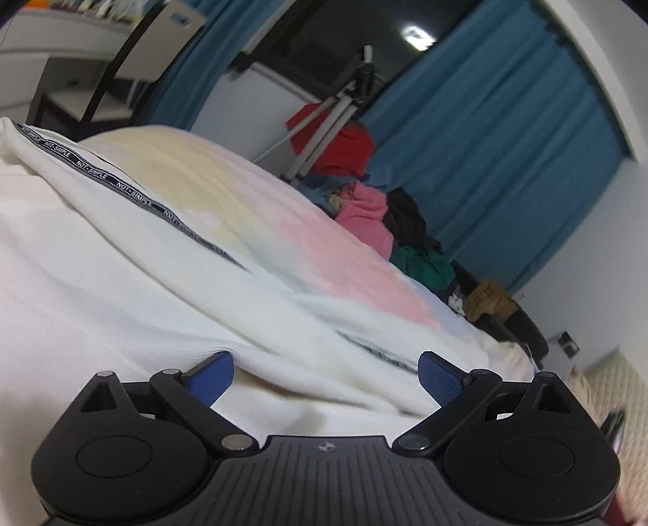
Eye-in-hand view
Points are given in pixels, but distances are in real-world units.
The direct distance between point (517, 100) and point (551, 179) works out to 0.557 meters.
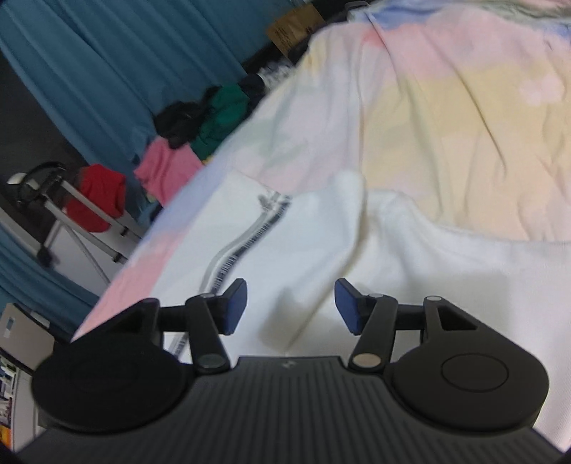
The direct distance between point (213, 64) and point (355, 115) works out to 1.263 meters.
